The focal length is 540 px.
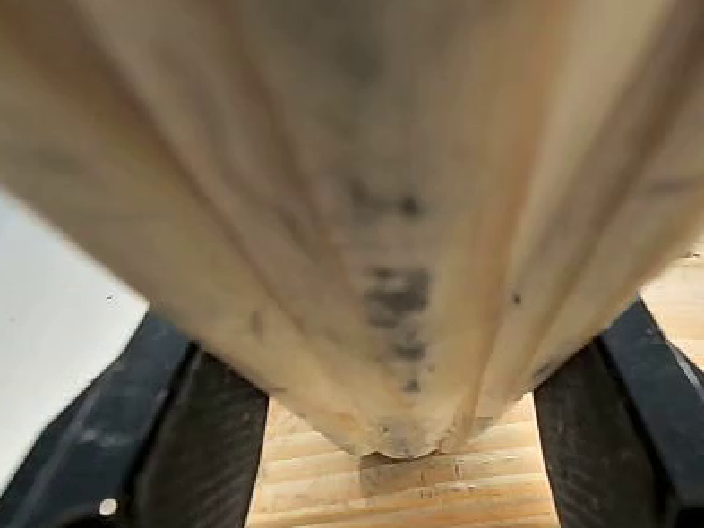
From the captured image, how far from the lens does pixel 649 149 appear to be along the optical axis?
0.151 feet

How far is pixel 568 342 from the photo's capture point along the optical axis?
67 mm

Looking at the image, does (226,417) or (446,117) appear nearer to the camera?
(446,117)

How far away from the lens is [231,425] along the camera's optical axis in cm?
7.3

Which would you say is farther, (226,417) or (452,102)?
(226,417)

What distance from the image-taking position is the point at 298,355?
2.72 inches

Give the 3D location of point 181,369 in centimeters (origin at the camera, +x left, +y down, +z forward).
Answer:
(2.0, 1.2, 6.5)

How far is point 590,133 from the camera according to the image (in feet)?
0.150

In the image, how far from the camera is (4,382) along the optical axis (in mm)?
238

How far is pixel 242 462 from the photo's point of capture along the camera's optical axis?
0.249 feet

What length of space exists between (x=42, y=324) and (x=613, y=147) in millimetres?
277

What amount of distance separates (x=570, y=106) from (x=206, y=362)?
5.0 centimetres

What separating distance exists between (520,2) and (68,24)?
3.3 centimetres

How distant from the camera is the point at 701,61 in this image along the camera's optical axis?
40 millimetres

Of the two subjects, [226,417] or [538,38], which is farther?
[226,417]

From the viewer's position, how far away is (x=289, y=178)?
50 millimetres

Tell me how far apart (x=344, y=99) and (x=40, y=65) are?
0.076 feet

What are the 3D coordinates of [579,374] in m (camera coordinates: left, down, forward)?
(-0.029, 0.014, 0.067)

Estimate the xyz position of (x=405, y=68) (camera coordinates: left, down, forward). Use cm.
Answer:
(-0.4, -1.5, 4.1)
